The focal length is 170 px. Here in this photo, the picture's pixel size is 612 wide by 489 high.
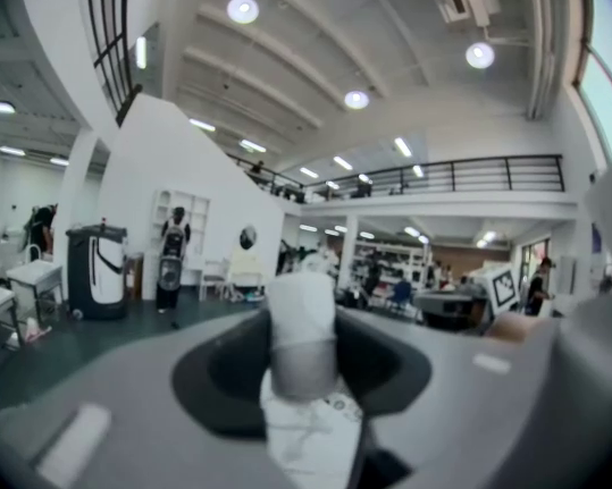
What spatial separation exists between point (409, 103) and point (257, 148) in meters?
6.156

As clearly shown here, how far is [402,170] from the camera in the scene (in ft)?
12.358

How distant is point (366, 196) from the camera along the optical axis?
16.954ft

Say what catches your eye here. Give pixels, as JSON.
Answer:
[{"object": "white cylinder", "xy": [299, 322]}]

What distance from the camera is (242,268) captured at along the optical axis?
131.39 inches

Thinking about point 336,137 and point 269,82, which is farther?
point 336,137

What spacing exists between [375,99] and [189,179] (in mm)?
5706

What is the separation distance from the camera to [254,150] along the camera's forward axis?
7279mm

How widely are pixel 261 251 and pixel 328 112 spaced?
531.1 centimetres

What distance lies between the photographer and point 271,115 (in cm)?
532.8

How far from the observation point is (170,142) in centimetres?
226.4

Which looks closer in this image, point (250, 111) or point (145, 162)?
point (145, 162)

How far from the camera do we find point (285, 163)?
7.233m

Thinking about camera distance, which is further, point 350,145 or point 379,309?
point 350,145

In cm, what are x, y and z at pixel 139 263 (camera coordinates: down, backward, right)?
(35.0, -194.0, -249.5)

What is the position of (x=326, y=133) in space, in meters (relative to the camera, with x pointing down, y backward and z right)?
(-4.074, -5.525, 0.792)

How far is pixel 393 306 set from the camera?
415.4 cm

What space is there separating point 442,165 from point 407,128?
1380 mm
